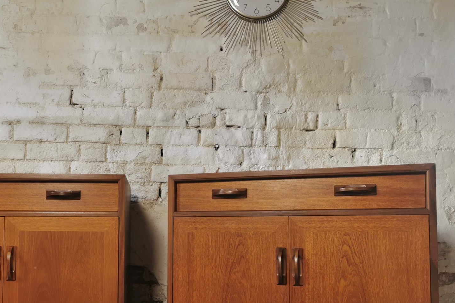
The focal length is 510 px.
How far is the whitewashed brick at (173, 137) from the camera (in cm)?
227.0
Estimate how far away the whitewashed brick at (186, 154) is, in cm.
226.7
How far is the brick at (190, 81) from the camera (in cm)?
232.5
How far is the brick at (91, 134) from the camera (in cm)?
231.3
